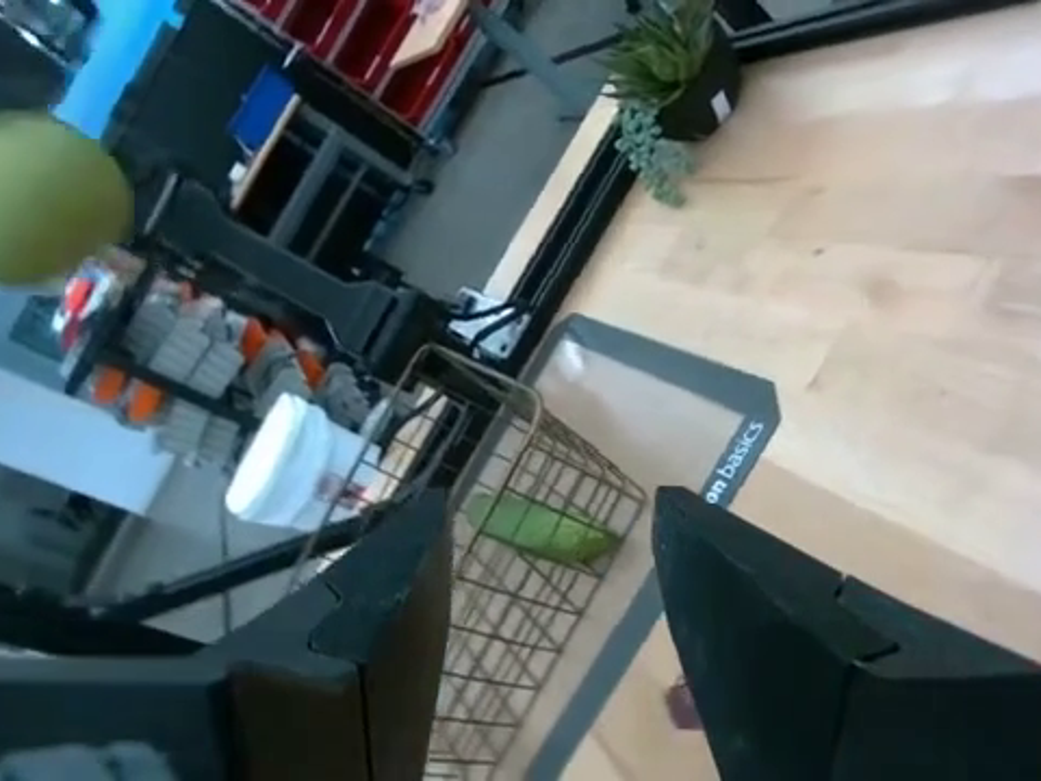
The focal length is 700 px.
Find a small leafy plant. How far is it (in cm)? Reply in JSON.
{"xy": [658, 155], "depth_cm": 59.7}
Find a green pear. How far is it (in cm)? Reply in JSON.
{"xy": [20, 187], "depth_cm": 29.8}
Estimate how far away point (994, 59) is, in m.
0.394
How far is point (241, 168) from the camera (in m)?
3.950
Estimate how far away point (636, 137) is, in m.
0.597
